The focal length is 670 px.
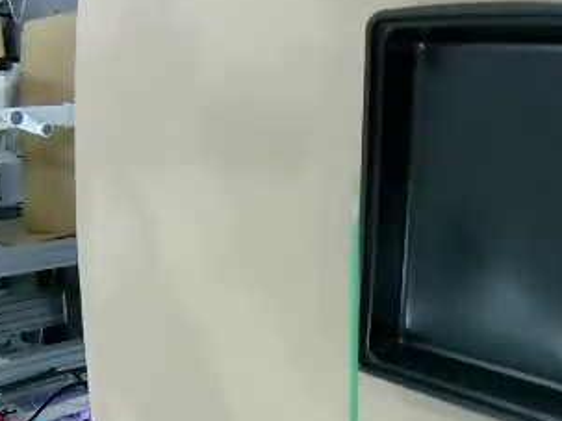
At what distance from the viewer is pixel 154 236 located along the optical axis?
1.732 ft

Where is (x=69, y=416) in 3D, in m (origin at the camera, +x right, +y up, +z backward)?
(-0.694, -0.643, -1.992)

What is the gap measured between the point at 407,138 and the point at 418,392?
14.2 centimetres

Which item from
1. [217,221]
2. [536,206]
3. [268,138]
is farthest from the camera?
[217,221]

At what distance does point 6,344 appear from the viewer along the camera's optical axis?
6.655ft

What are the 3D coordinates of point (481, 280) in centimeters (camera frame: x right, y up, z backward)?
(10.1, -3.5, -32.4)

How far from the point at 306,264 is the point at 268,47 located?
0.143 m

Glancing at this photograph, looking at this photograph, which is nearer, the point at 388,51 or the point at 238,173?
the point at 388,51

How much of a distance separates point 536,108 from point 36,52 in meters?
1.795

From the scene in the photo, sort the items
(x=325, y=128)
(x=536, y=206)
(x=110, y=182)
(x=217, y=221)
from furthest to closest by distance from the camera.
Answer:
(x=110, y=182) → (x=217, y=221) → (x=325, y=128) → (x=536, y=206)

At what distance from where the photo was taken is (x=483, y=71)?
0.315 metres

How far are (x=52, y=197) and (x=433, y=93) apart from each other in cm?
173.1

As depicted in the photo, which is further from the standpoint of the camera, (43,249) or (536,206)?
(43,249)

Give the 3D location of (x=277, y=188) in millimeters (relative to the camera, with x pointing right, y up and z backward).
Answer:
(-3, 14, -425)

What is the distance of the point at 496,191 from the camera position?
315 millimetres

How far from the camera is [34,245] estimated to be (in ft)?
5.204

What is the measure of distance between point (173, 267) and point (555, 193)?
12.25 inches

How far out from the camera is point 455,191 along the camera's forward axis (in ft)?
1.089

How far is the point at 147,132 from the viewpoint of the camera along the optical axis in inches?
20.74

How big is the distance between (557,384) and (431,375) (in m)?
0.065

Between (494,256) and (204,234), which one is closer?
(494,256)

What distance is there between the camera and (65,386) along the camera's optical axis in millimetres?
1992

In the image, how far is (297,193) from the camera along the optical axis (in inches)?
16.28
